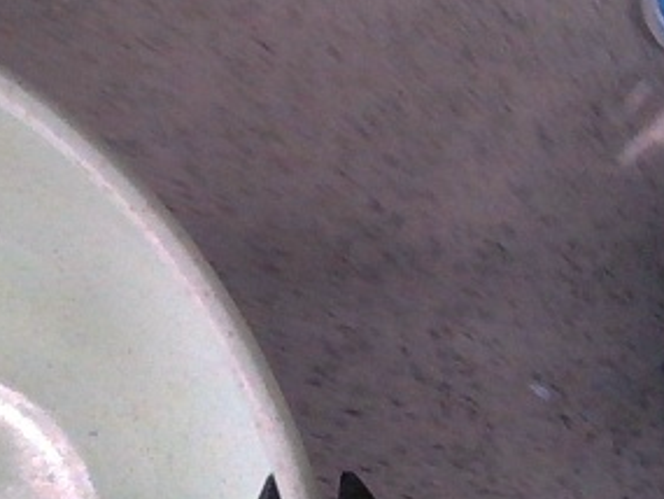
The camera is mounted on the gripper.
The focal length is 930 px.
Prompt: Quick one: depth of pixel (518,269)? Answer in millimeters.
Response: 258

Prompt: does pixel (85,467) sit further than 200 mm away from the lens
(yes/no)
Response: no

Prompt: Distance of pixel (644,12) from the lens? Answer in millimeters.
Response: 282

